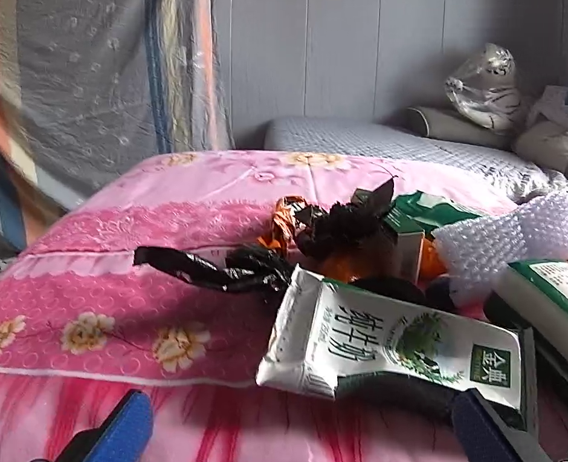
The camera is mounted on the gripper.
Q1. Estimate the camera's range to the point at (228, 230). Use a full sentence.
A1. The distance from the camera to the point at (228, 230) comes out to 0.43 m.

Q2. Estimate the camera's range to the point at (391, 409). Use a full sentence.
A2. The distance from the camera to the point at (391, 409) comes out to 0.19 m.

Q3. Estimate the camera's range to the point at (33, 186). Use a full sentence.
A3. The distance from the camera to the point at (33, 186) comes out to 1.44 m.

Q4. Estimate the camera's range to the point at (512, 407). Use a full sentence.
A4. The distance from the camera to the point at (512, 407) comes out to 0.16 m.

